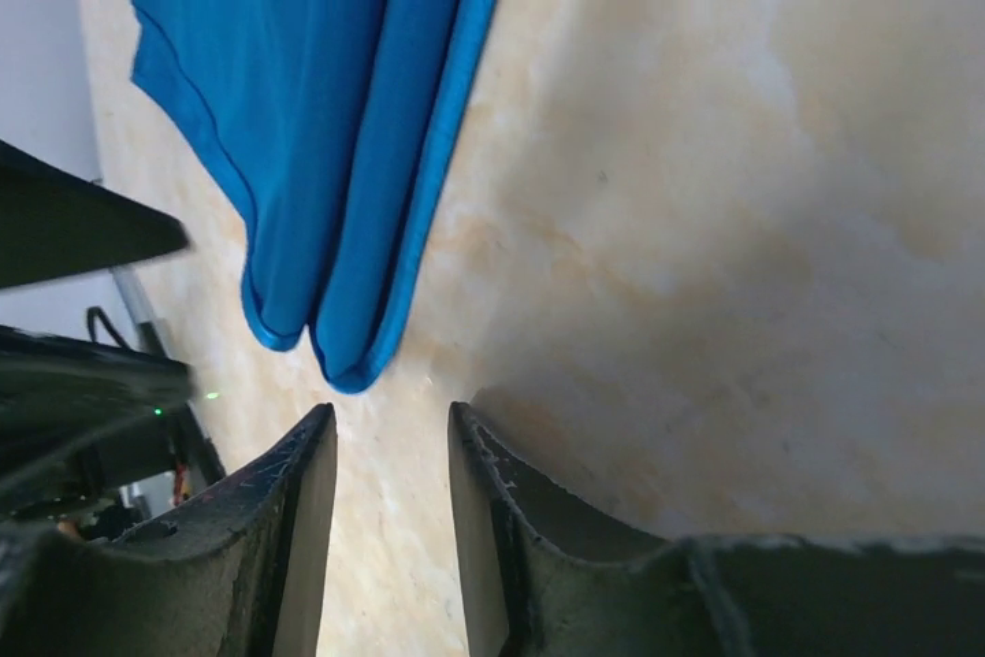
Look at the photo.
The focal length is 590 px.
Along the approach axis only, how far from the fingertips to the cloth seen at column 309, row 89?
5.5 cm
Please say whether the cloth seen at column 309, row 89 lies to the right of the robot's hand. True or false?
false
